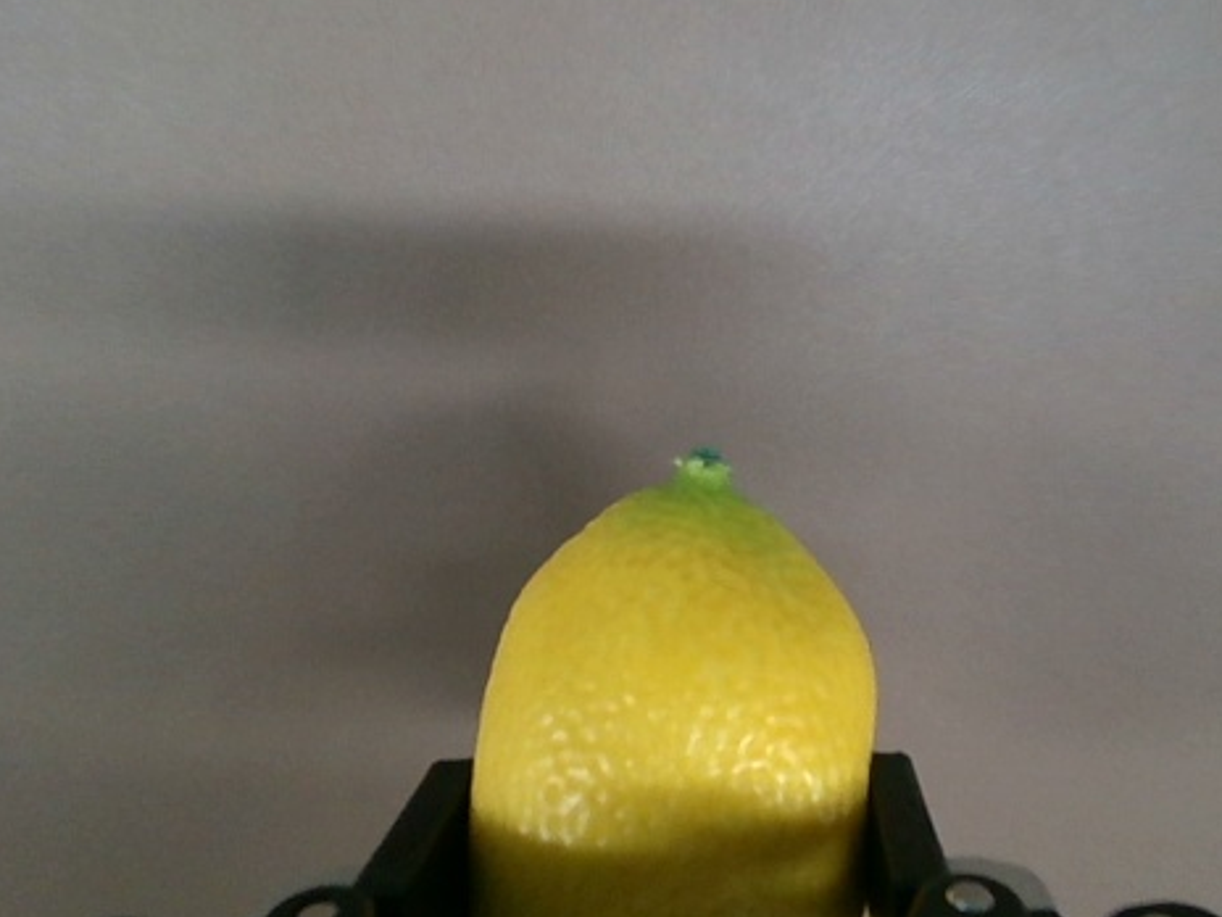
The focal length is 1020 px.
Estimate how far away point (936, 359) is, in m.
0.273
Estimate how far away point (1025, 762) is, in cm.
29.7
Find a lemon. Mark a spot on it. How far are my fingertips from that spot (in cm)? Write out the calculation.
Where the fingertips would meet: at (671, 797), depth ≈ 16.4 cm
Lemon: at (675, 710), depth ≈ 13.1 cm
Ahead = object depth − fingertip depth = 13.1 − 16.4 = -3.3 cm
Right of the fingertips ≈ 0.3 cm
Down from the fingertips ≈ -2.3 cm
Total distance = √(ahead² + right² + down²) = √((-3.3)² + 0.3² + (-2.3)²) = 4.0 cm
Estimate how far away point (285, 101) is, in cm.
25.6
